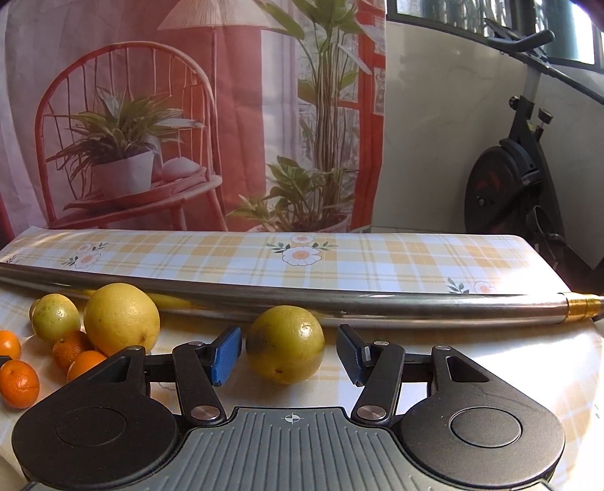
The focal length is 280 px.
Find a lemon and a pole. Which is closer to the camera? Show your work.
Lemon: pixel (285, 344), depth ~ 14.7 cm
Pole: pixel (340, 302), depth ~ 18.8 cm
Compare the depths: 14.7 < 18.8
Closer to the camera: lemon
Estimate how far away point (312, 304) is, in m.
0.190
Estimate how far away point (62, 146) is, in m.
0.397
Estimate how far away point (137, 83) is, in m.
0.414
